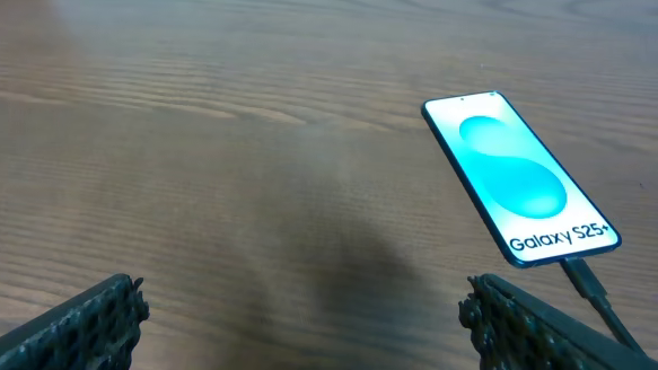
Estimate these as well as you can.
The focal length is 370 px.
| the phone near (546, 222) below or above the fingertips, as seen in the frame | Above. |
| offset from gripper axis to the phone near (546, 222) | 16 centimetres right / 6 centimetres down. |
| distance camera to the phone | 24 centimetres. |
